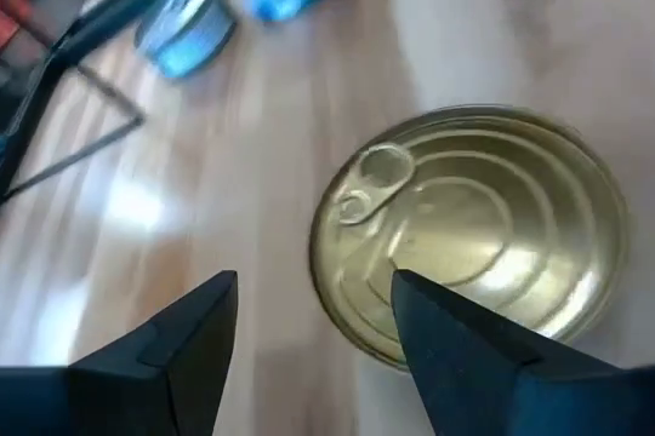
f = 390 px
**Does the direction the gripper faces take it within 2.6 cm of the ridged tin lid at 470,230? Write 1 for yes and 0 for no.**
0

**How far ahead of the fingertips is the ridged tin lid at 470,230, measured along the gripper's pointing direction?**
about 0.5 in

